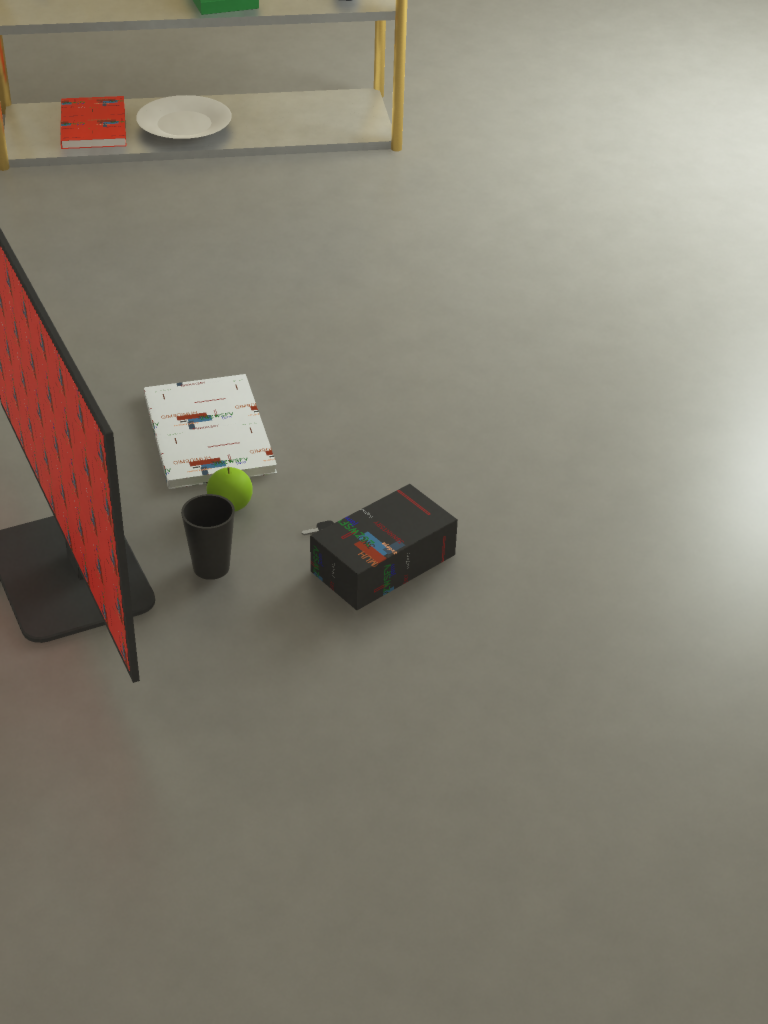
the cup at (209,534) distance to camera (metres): 1.97
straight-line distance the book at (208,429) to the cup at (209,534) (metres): 0.31
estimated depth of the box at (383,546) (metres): 1.99
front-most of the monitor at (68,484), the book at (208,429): monitor
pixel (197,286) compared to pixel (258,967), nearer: pixel (258,967)
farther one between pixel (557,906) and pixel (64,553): pixel (64,553)
